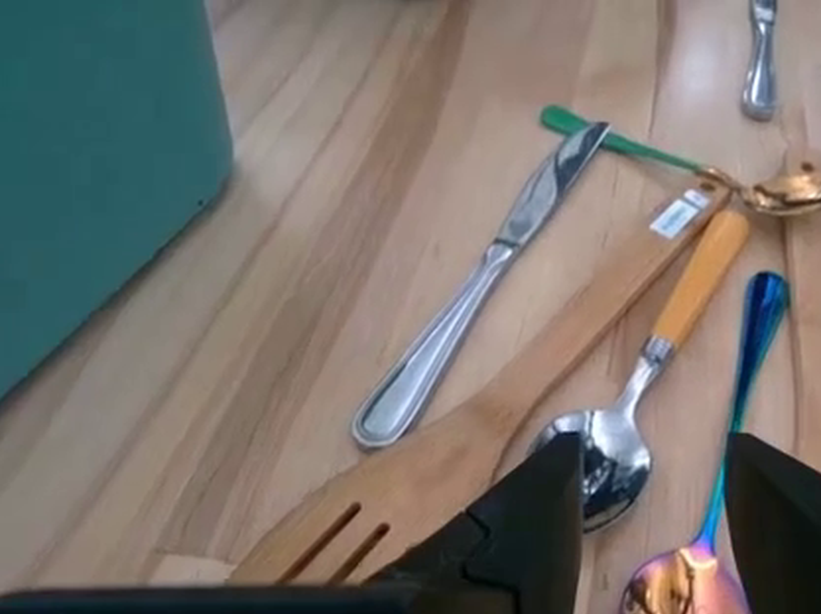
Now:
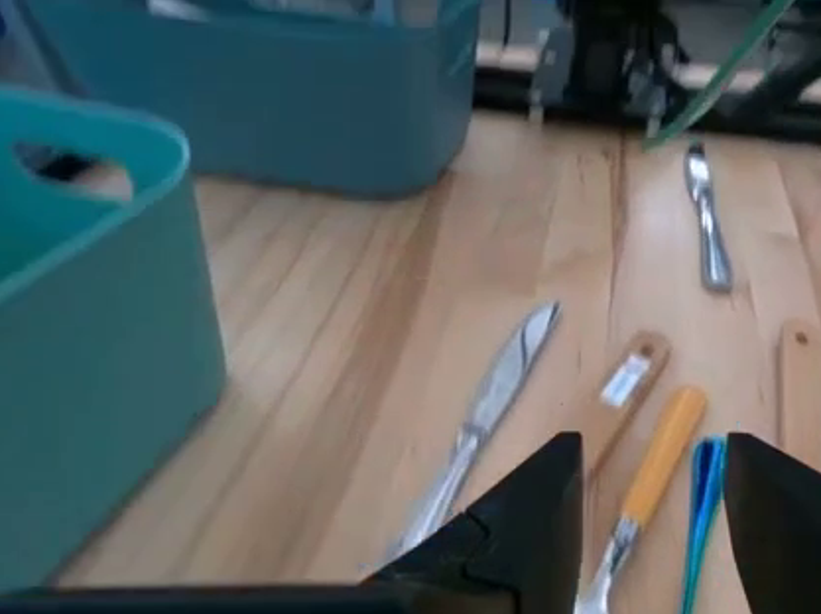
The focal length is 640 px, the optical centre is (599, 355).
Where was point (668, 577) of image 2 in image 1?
[698, 398]
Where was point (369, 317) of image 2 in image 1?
[388, 115]
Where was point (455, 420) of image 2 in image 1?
[486, 227]
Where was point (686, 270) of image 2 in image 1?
[732, 94]
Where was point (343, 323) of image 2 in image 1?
[360, 120]
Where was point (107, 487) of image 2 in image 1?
[111, 259]
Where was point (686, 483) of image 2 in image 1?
[722, 309]
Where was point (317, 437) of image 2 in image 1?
[334, 233]
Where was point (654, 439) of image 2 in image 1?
[692, 262]
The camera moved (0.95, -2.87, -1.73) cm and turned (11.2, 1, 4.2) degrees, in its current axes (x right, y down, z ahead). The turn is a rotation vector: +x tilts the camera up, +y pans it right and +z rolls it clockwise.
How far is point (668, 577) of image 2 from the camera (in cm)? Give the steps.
Same point in image 1: (698, 398)
Lens distortion: small
With the camera's turn undone = (698, 398) rotated by (-11.2, -1, -4.2) degrees = (697, 519)
Disparity in y = 519 - 577 = -58 px
Pixels from centre = 519 - 355 = 164 px
Depth = (focal length · move down - pixels from centre · move ahead) / disparity = (640 · (-2.87) - 164 · (-1.73)) / (-58) = (-1836.8 - (-283.72)) / (-58) = -1553.08 / (-58) = 26.8 cm
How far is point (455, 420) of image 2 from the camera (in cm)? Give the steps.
Same point in image 1: (486, 227)
Lens distortion: small
With the camera's turn undone = (486, 227) rotated by (-11.2, -1, -4.2) degrees = (472, 362)
Disparity in y = 362 - 420 = -58 px
Pixels from centre = 362 - 355 = 7 px
Depth = (focal length · move down - pixels from centre · move ahead) / disparity = (640 · (-2.87) - 7 · (-1.73)) / (-58) = (-1836.8 - (-12.11)) / (-58) = -1824.69 / (-58) = 31.5 cm
